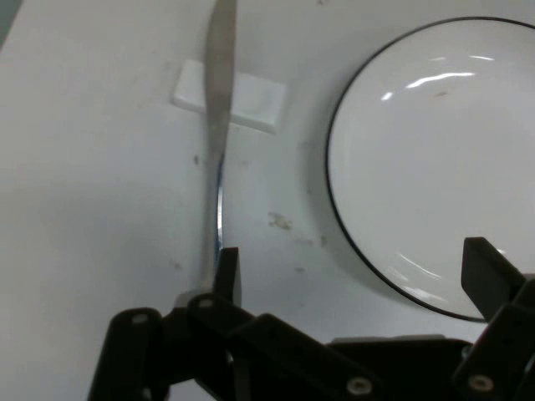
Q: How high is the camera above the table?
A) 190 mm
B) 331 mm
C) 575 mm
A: B
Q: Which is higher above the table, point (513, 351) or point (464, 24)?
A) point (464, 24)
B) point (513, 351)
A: B
